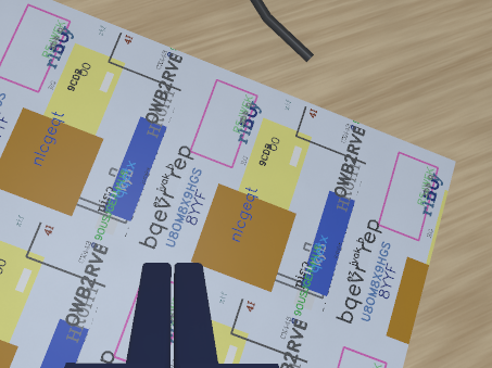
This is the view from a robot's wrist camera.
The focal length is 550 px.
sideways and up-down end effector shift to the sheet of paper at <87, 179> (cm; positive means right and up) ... -4.1, 1.9
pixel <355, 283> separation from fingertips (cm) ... 13.5
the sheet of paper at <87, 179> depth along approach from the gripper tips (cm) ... 9.5
